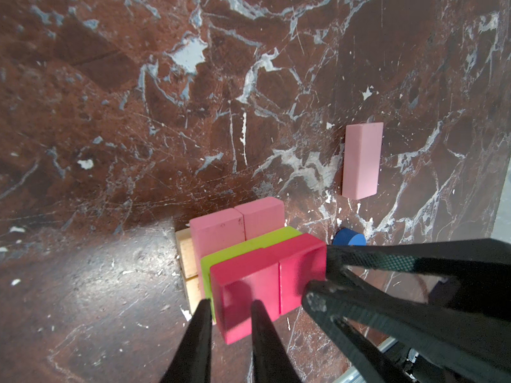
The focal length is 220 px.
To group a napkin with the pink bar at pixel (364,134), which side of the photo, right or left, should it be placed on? right
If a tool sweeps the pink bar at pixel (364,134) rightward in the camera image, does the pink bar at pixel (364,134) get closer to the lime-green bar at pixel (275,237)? no
